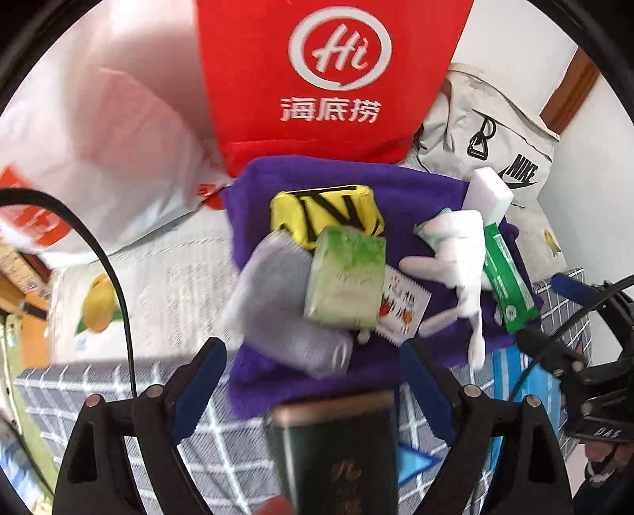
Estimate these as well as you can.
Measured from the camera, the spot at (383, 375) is 16 cm away.
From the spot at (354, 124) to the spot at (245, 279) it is 19 cm.
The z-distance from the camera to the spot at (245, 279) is 16 cm.
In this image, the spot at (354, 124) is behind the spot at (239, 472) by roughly 7 cm.
